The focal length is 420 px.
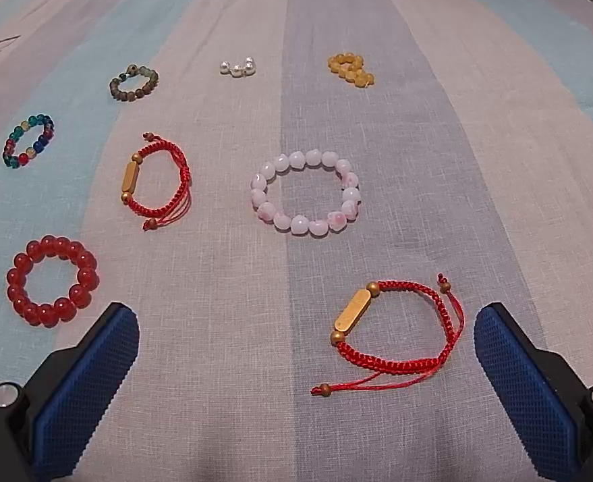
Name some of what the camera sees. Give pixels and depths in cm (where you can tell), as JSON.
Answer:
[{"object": "striped bedsheet", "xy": [436, 38], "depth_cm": 41.9}, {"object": "multicolour glass bead bracelet", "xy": [29, 142]}, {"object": "brown-green bead bracelet", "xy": [133, 83]}, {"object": "pink-white bead bracelet", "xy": [305, 193]}]

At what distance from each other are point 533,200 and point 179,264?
253 mm

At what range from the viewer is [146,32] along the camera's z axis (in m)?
0.47

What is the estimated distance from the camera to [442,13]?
47.1 cm

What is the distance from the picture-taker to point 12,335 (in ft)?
0.76

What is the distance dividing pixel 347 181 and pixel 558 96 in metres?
0.26

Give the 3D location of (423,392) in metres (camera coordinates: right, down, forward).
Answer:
(0.066, 0.082, 0.204)

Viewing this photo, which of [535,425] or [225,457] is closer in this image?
[535,425]

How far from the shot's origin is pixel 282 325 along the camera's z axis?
0.23 metres

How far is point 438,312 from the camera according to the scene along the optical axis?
0.754ft

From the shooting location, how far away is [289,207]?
0.28m

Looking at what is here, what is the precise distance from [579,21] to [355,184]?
532mm

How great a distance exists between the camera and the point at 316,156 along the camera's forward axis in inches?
11.58

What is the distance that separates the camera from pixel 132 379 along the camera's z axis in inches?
8.45

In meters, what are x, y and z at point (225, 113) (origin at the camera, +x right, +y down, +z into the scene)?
(-0.061, -0.108, 0.342)

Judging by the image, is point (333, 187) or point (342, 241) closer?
point (342, 241)

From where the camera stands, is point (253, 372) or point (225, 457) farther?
point (253, 372)

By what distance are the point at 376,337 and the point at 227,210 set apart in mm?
129
